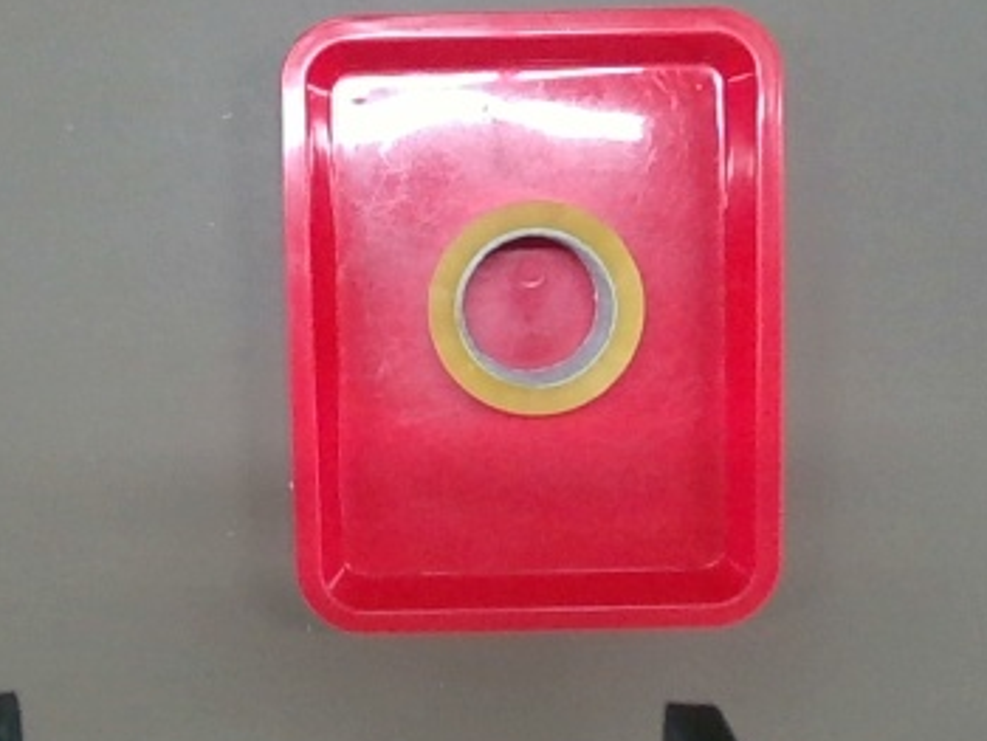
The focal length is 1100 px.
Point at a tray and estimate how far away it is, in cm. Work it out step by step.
Pixel: (531, 35)
Edges: (530, 14), (543, 629)
Apparent span = √((543 - 530)² + (629 - 14)²) = 615 px
Real span ≈ 32.9 cm
Depth = focal length × real span / apparent span = 1100 × 32.9 / 615 = 58.8 cm
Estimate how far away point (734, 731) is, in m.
0.63
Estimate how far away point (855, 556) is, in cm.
62.1
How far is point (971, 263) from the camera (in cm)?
60.6
